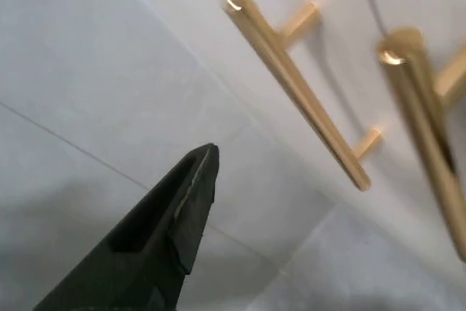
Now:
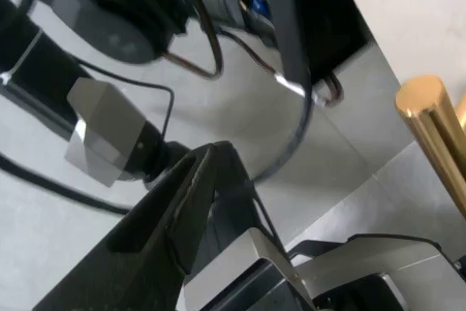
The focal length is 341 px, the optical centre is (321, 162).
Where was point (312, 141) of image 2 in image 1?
[203, 255]
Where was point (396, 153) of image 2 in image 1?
[300, 244]
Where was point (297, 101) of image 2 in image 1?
hidden
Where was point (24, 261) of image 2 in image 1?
out of view
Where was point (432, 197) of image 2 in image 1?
[341, 288]
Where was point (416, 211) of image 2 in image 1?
[328, 305]
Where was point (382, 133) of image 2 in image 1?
[280, 229]
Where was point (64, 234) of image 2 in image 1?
out of view
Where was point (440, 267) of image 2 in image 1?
out of view
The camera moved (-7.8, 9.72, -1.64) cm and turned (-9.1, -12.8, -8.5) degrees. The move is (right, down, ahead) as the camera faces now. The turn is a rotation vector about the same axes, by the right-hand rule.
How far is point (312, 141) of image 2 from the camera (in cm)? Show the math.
Same point in image 1: (203, 255)
Lens distortion: small
Corrected for the turn = (203, 255) rotated by (9.1, 12.8, 8.5) degrees = (278, 184)
Disparity in y = 184 - 141 = 43 px
Pixels from centre = 184 - 162 = 22 px
Depth = (focal length · move down - pixels from centre · move ahead) / disparity = (341 · 9.72 - 22 · (-1.64)) / 43 = (3314.52 - (-36.08)) / 43 = 3350.6 / 43 = 77.9 cm
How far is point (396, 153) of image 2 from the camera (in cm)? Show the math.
Same point in image 1: (300, 244)
Lens distortion: small
Corrected for the turn = (300, 244) rotated by (9.1, 12.8, 8.5) degrees = (368, 190)
Disparity in y = 190 - 153 = 37 px
Pixels from centre = 190 - 162 = 28 px
Depth = (focal length · move down - pixels from centre · move ahead) / disparity = (341 · 9.72 - 28 · (-1.64)) / 37 = (3314.52 - (-45.92)) / 37 = 3360.44 / 37 = 90.8 cm
